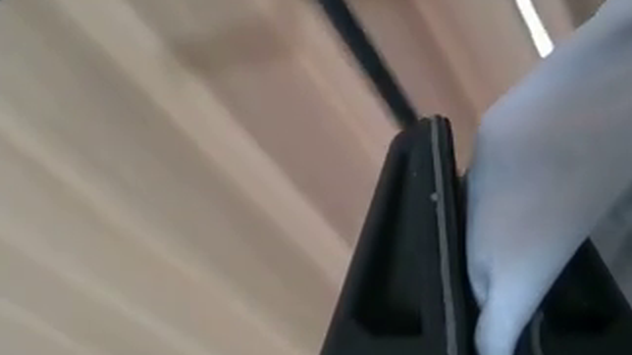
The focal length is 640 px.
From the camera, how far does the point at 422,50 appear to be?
0.764 metres

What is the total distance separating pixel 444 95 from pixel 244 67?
0.254 meters

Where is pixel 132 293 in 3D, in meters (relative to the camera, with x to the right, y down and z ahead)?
(-0.303, 0.194, 1.124)

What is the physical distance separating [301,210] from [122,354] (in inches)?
20.19

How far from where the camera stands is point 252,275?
3.593ft

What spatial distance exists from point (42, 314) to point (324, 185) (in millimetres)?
568

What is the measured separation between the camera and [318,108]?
0.846 m

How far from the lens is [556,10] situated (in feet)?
2.336

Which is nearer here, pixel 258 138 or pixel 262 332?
pixel 258 138

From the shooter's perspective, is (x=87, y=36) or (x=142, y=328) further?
(x=142, y=328)

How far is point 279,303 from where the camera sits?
1149 mm

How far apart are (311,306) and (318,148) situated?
0.381 metres

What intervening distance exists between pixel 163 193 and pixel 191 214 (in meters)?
0.057

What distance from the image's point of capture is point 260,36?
0.773m

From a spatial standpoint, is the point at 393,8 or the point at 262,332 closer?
the point at 393,8

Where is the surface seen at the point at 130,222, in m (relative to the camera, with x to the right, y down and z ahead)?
(-0.273, 0.067, 1.001)

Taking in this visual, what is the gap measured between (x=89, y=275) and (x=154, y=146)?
0.312 metres

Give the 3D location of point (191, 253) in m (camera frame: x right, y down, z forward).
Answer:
(-0.194, 0.121, 1.054)

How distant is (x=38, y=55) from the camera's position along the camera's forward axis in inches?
31.58

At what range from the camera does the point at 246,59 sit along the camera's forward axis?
0.796 m

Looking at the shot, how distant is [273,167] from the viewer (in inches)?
36.32
